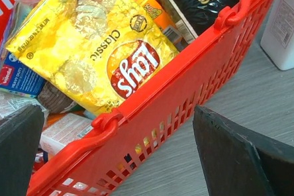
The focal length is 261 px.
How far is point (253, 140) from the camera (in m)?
0.092
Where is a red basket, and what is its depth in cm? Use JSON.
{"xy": [189, 59], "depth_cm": 23.2}
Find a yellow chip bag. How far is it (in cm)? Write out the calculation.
Position in the image: (96, 39)
Endpoints: (50, 83), (135, 2)
Size in the image = √((135 - 50)² + (83 - 2)²) = 117 px
True size ≈ 15.8 cm
Distance from the camera = focal length × true size / size in the image = 261 × 15.8 / 117 = 35.2 cm
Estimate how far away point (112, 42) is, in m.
0.361
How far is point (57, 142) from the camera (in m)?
0.357
